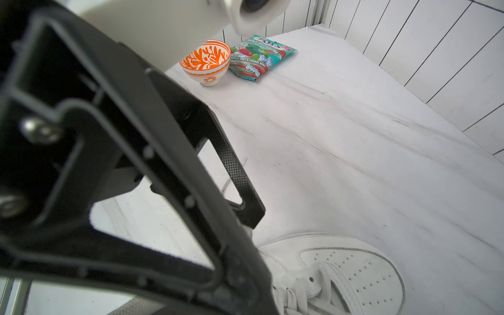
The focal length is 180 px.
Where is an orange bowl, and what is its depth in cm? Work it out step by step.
Position in the image: (204, 58)
Endpoints: (191, 78), (230, 49)
Size in pixels = sqrt((230 - 191)^2 + (78 - 49)^2) = 49 px
True size ≈ 10.9 cm
Distance from the camera = focal length * true size / size in pixels = 180 * 10.9 / 49 = 40.0 cm
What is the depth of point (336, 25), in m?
0.51
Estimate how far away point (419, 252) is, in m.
0.22
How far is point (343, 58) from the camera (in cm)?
44.2
